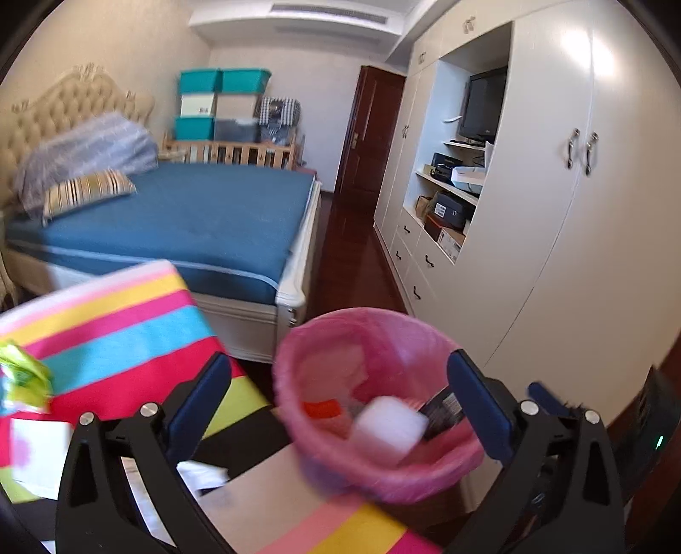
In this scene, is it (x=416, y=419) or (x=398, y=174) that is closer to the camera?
(x=416, y=419)

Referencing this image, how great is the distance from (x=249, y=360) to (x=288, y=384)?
0.867m

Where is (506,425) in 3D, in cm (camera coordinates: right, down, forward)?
(5.2, 4.5, 6.0)

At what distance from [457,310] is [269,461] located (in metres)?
1.016

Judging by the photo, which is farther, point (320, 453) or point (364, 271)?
point (364, 271)

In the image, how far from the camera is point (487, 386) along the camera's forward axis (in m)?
0.078

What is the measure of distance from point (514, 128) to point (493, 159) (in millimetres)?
173

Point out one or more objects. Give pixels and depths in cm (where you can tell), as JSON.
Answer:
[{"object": "red-orange scrap", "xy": [322, 410]}, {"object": "white foam-like block", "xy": [390, 424], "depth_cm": 22.8}]

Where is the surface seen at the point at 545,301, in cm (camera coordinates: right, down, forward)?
(56.1, 5.5, 55.9)

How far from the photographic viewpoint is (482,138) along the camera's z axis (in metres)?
1.284

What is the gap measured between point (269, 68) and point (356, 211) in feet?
8.424

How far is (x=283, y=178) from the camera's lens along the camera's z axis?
1686mm

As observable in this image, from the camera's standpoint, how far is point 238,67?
2.710m

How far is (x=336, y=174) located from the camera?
147.07 inches

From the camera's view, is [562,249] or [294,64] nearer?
[562,249]

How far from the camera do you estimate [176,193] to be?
3.494ft

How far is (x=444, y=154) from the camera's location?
1.734 m

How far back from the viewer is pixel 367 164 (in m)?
3.461
